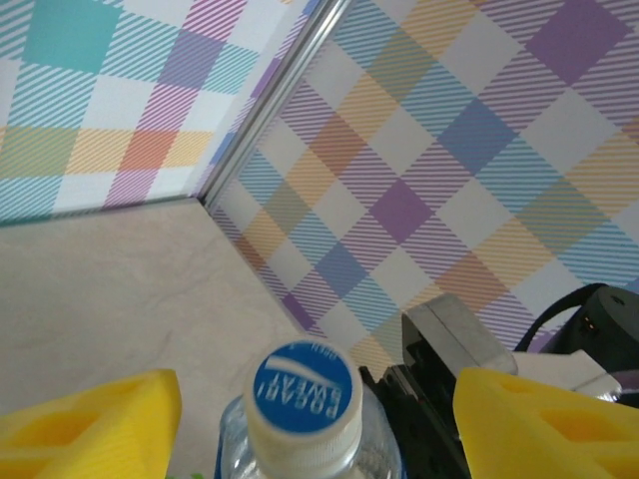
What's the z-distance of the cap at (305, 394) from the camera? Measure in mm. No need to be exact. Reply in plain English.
The cap at (305, 394) sits about 101 mm away.
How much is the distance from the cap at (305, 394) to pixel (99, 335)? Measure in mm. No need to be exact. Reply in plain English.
Approximately 532 mm.
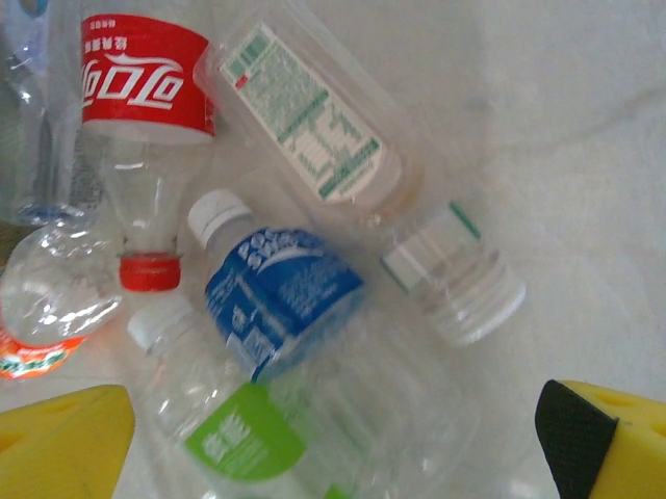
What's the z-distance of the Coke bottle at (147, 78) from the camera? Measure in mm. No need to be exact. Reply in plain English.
The Coke bottle at (147, 78) sits about 179 mm away.
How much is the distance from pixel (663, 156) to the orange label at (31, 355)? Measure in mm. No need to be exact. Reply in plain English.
Approximately 326 mm.
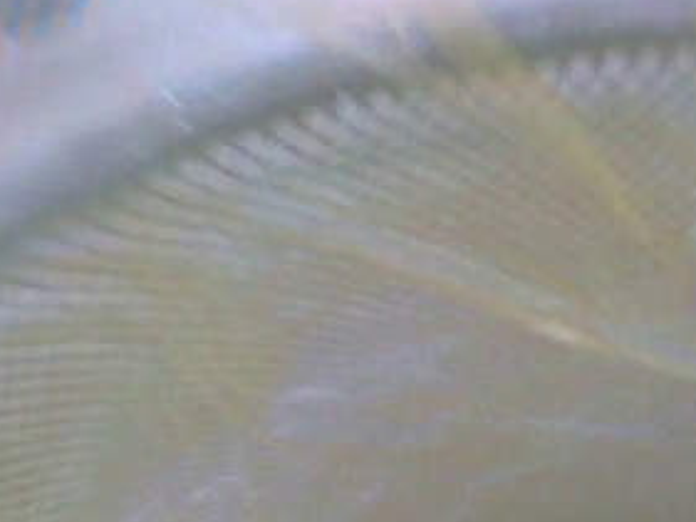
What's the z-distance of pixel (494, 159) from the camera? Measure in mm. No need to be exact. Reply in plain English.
Pixel (494, 159) sits about 130 mm away.
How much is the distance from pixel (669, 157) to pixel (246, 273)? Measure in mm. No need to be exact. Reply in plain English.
Approximately 59 mm.
